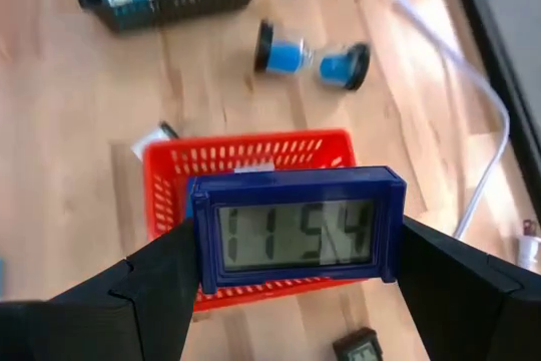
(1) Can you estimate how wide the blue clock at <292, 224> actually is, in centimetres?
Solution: about 3.2 centimetres
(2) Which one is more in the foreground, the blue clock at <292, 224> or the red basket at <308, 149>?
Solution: the blue clock
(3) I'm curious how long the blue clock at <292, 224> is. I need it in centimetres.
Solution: about 6.0 centimetres
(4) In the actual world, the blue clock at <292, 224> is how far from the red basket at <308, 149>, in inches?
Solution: about 6.9 inches
